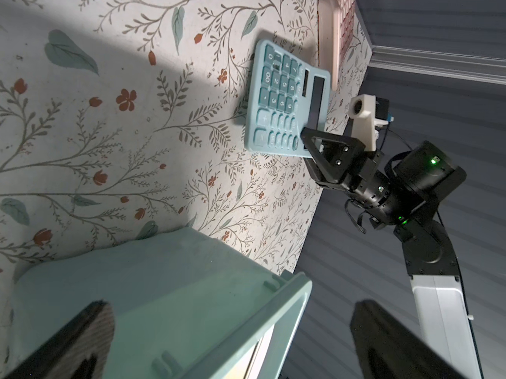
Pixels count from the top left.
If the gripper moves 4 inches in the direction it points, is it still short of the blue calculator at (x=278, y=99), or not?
yes
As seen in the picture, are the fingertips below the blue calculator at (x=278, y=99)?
yes
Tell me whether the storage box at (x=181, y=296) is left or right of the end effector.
left
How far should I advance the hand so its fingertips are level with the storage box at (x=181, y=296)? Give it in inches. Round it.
around 2 inches
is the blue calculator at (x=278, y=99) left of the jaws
no
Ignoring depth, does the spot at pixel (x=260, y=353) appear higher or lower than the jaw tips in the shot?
lower
